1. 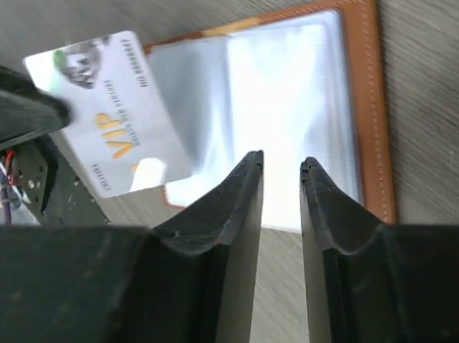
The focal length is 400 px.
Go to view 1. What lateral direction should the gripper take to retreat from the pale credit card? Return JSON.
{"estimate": "right"}
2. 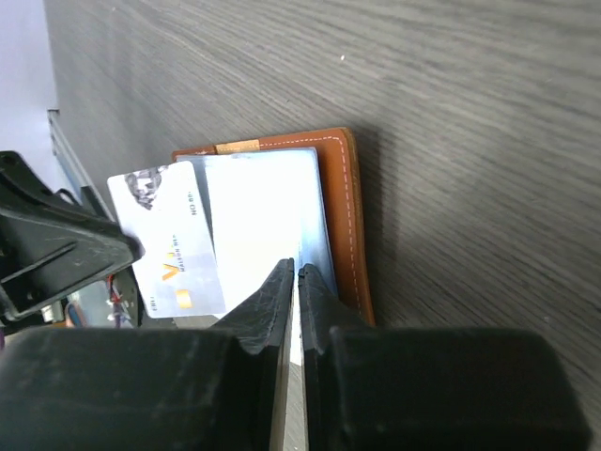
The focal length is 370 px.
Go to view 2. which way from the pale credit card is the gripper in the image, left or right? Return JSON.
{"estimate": "right"}
